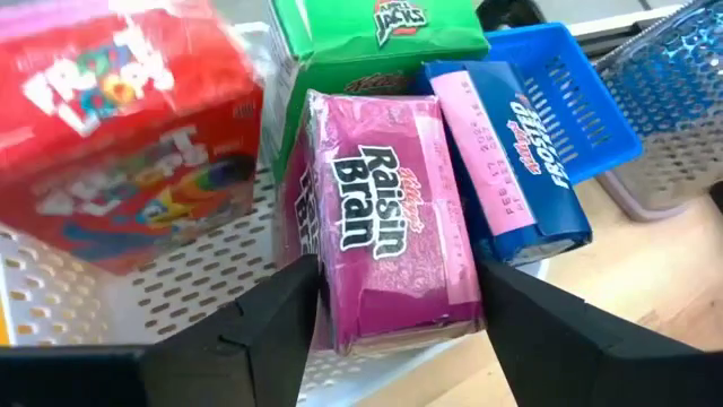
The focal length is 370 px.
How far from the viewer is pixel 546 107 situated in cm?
28.5

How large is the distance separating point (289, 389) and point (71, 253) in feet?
0.351

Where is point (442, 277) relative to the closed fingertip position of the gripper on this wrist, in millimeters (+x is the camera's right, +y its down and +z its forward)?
(10, -1, -16)

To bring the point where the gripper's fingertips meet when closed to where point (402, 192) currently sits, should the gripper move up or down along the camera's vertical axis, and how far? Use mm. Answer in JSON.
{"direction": "up", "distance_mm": 23}

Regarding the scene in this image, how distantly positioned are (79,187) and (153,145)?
23mm

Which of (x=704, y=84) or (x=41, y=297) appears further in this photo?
(x=704, y=84)

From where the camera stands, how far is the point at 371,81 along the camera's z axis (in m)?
0.124

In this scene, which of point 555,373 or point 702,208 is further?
point 702,208

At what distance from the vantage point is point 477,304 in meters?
0.096

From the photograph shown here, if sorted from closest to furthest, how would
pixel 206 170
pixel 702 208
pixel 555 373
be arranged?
pixel 555 373
pixel 206 170
pixel 702 208

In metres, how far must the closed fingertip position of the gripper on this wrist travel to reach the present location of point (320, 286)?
0.025

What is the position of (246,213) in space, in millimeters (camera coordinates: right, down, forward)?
(-65, 3, 202)

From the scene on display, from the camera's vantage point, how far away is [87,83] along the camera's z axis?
0.273 ft

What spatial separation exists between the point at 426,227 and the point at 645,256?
0.294 meters

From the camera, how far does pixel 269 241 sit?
8.13 inches

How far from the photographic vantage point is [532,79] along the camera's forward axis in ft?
0.954

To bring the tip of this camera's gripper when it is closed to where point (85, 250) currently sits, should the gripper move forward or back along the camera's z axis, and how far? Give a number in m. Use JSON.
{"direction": "forward", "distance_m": 0.026}

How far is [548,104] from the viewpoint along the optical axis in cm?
28.4

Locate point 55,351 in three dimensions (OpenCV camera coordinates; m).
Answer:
(-0.031, 0.014, 0.036)

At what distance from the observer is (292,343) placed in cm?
8.1

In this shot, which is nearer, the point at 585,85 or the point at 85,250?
the point at 85,250

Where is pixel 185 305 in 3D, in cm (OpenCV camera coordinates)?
(-9.0, 5.0, 18.4)

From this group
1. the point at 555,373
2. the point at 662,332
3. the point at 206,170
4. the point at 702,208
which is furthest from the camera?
the point at 702,208

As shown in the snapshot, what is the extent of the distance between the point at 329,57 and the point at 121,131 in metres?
0.059

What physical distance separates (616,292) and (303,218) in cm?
26.7

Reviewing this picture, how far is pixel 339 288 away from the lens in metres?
0.088

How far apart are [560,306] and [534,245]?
0.112ft
